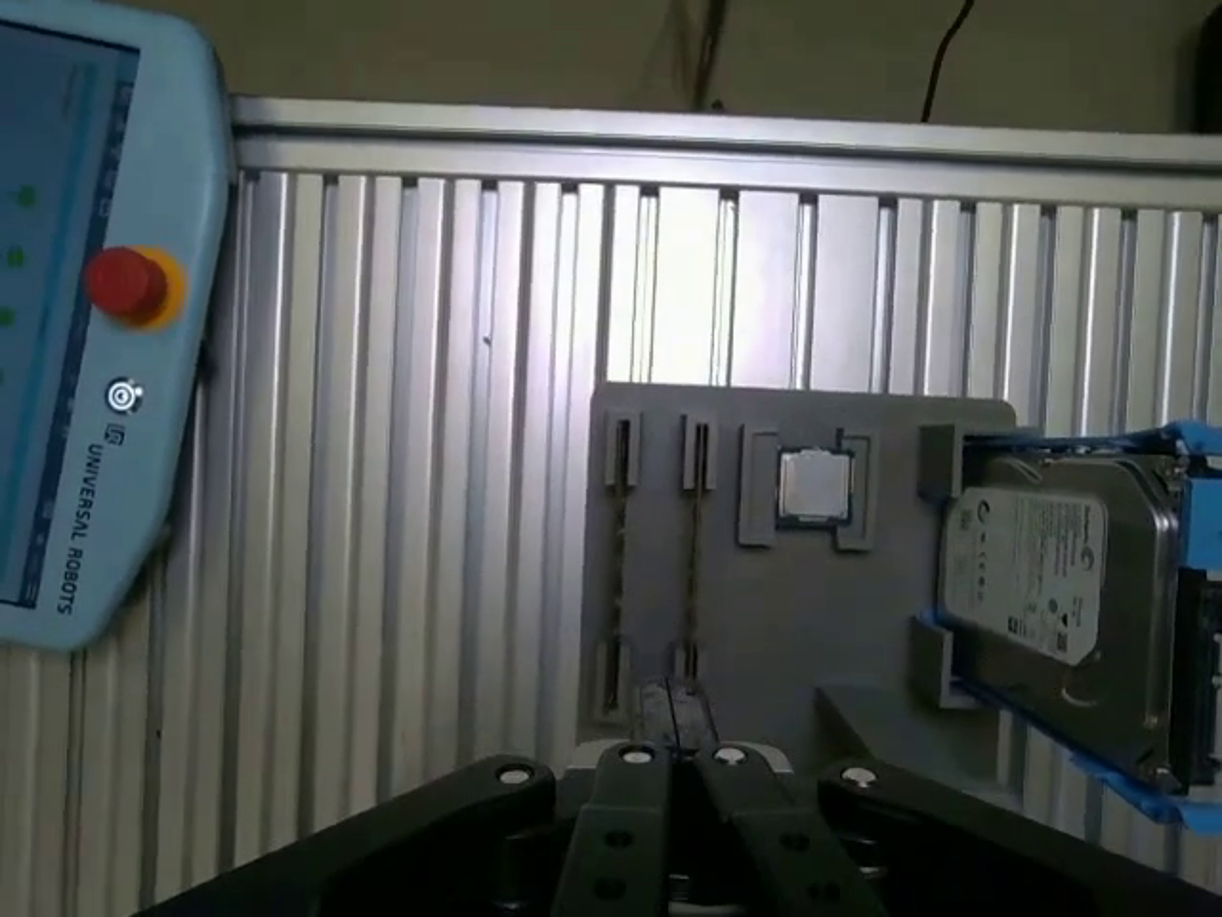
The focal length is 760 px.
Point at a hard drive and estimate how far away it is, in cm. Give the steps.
Position in the image: (1075, 606)
Endpoints: (1080, 442), (1080, 751)
Size in the image = 751 - 442 = 309 px
Physical size: about 10.6 cm
Distance from the camera = focal length * physical size / size in the image = 760 * 10.6 / 309 = 26.1 cm
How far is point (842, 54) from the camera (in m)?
1.014
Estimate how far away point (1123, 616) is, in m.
0.234
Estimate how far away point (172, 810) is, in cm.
37.8
